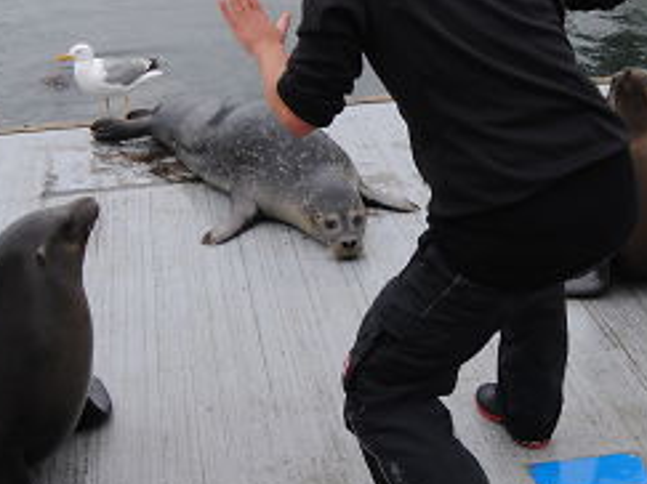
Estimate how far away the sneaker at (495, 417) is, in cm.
299.6
